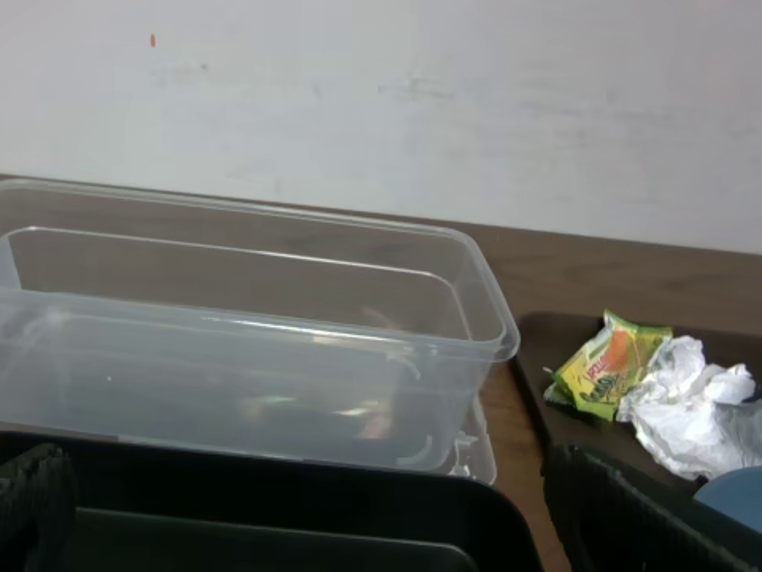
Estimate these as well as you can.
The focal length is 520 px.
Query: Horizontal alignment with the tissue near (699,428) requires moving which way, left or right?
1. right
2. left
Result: 1.
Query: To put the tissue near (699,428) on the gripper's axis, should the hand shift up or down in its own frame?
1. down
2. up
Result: 1.
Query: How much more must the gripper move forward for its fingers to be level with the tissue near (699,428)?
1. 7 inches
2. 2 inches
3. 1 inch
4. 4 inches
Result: 1.
